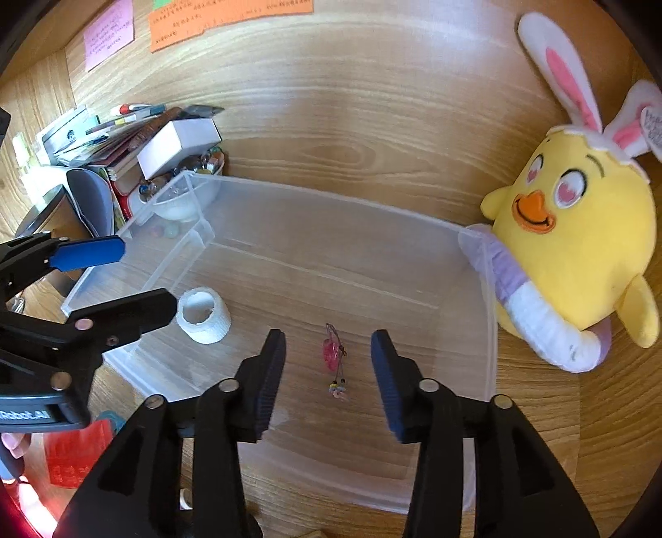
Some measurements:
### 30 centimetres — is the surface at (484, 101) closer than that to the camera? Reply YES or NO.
YES

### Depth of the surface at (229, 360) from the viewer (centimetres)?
16.9

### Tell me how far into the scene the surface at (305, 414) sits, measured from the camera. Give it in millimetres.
148

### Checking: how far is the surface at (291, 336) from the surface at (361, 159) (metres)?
0.184

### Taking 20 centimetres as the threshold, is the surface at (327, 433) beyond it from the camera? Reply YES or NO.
NO

